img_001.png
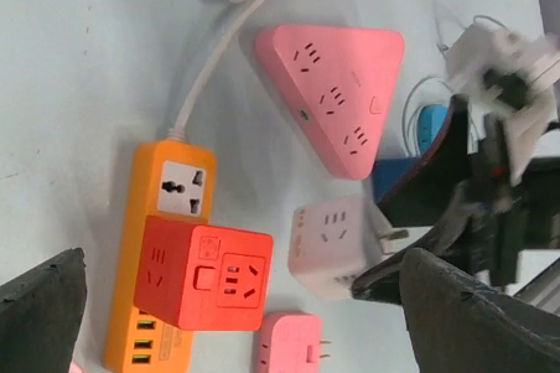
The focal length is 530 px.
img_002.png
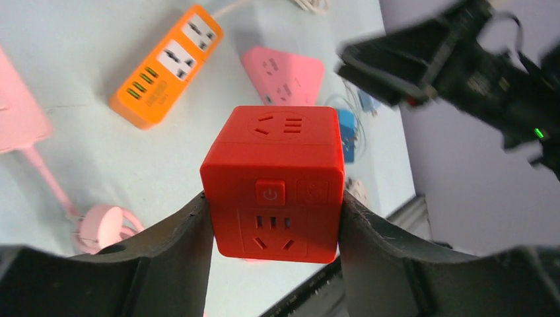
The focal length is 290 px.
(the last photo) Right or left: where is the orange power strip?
left
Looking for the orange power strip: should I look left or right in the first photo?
left
